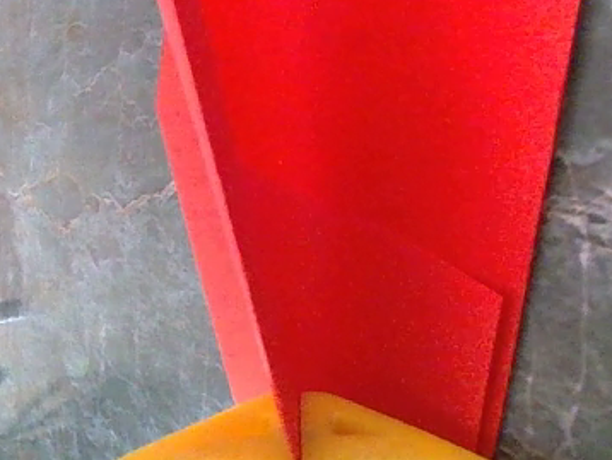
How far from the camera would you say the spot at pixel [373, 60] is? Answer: around 8.4 centimeters
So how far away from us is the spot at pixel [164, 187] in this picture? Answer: around 14.7 centimeters
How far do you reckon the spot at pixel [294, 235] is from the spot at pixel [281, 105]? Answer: around 1.9 centimeters
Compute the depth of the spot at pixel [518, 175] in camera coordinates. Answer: around 7.3 centimeters
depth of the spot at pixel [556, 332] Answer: around 7.3 centimeters
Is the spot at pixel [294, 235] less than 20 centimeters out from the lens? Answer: yes
